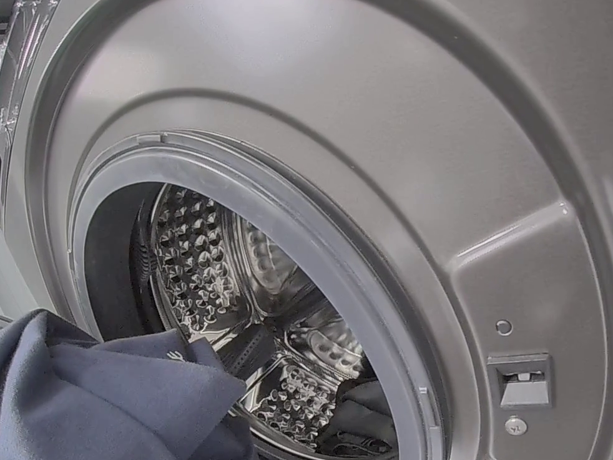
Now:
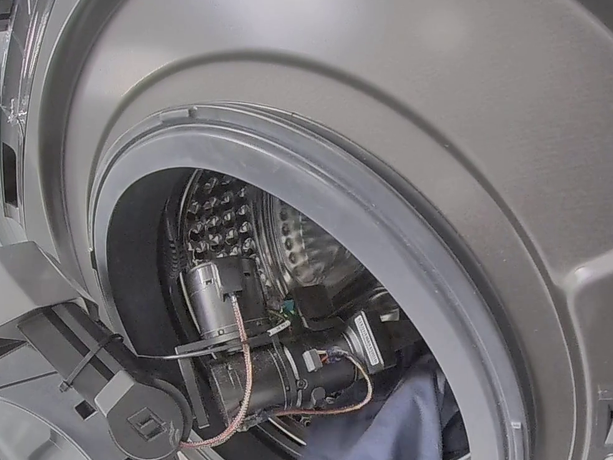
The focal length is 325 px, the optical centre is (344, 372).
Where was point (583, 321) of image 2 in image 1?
[466, 299]
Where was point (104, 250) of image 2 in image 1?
[82, 253]
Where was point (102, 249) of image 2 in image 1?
[79, 252]
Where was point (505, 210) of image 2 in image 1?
[397, 213]
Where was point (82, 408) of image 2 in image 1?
hidden
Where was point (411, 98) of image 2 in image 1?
[325, 130]
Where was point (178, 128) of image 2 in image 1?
[152, 150]
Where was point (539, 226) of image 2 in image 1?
[423, 224]
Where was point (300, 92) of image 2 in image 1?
[246, 125]
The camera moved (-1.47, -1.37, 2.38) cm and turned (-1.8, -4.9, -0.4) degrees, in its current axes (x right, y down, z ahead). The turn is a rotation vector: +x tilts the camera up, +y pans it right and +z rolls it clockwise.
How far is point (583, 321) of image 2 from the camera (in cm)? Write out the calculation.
Match in image 1: (466, 299)
Lens distortion: too large to triangulate
Depth ≈ 7.5 cm
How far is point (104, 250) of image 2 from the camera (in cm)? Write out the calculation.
Match in image 1: (82, 253)
Lens distortion: too large to triangulate
Depth ≈ 17.8 cm
